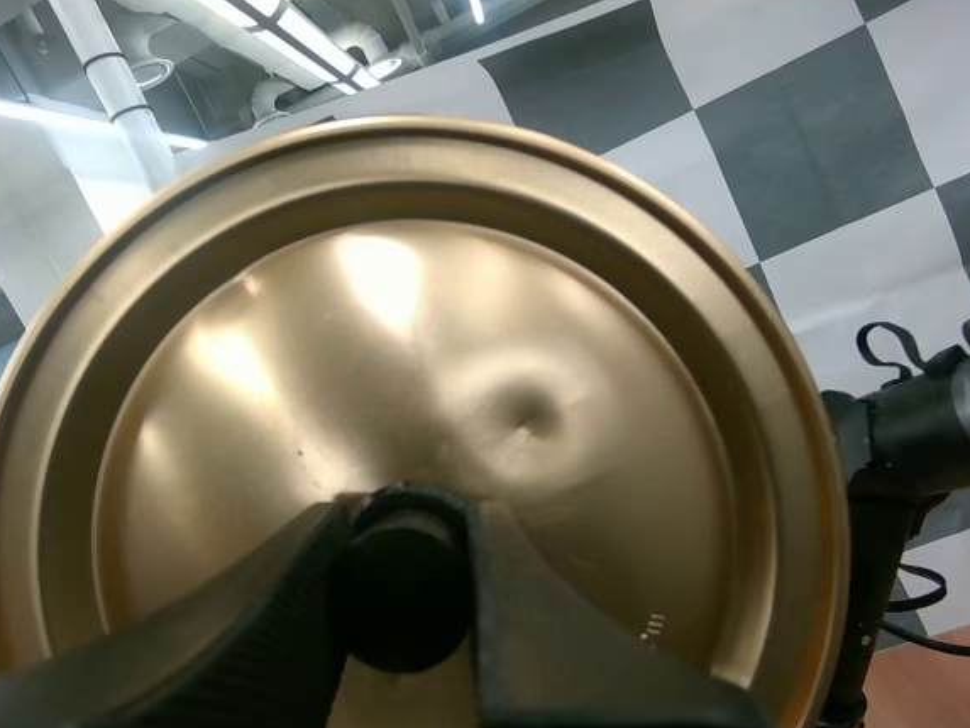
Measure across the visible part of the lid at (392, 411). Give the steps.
Real span ≈ 17.7 cm
Edge pixels: (6, 377), (832, 451)
Apparent span = √((832 - 6)² + (451 - 377)²) = 829 px
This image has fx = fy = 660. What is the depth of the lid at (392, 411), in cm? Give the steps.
Depth = focal length · real span / apparent span = 660 · 17.7 / 829 = 14.1 cm
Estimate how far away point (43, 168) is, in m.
4.158
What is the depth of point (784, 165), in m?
0.605
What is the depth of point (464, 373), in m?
0.148
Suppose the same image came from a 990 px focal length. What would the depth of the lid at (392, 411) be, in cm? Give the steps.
Depth = focal length · real span / apparent span = 990 · 17.7 / 829 = 21.1 cm
